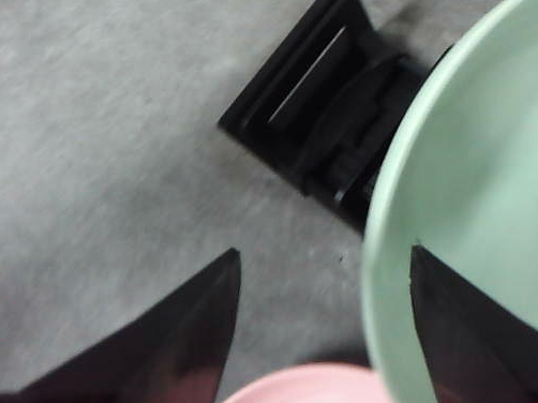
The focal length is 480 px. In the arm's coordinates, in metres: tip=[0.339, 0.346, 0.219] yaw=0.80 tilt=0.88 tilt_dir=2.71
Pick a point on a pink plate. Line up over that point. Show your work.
Pink plate: at (317, 384)
Spot straight below the gripper: (355, 280)
Error right in the image: about -0.066 m
Error up in the image: about -0.029 m
Image right, in the arm's axes = (cos(yaw), sin(yaw)) = (cos(0.80), sin(0.80)) = (0.697, 0.717)
Image up, in the arm's axes = (-sin(yaw), cos(yaw)) = (-0.717, 0.697)
Move = error right * image right + error up * image up = -0.066 * (0.697, 0.717) + (-0.029) * (-0.717, 0.697) = (-0.025, -0.068) m
Goal = tip + move = (0.339, 0.346) + (-0.025, -0.068) = (0.314, 0.278) m
Length of the move = sqrt((-0.025)^2 + (-0.068)^2) = 0.072 m
Lined up already (within 0.02 m)? 0.072 >= 0.02, so no
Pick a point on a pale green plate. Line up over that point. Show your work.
Pale green plate: at (520, 169)
Spot straight below the gripper: (355, 280)
Error right in the image: about 0.052 m
Error up in the image: about 0.049 m
Image right, in the arm's axes = (cos(yaw), sin(yaw)) = (cos(0.80), sin(0.80)) = (0.697, 0.717)
Image up, in the arm's axes = (-sin(yaw), cos(yaw)) = (-0.717, 0.697)
Move = error right * image right + error up * image up = 0.052 * (0.697, 0.717) + 0.049 * (-0.717, 0.697) = (0.001, 0.071) m
Goal = tip + move = (0.339, 0.346) + (0.001, 0.071) = (0.340, 0.417) m
Length of the move = sqrt(0.001^2 + 0.071^2) = 0.071 m
Lined up already (within 0.02 m)? 0.071 >= 0.02, so no
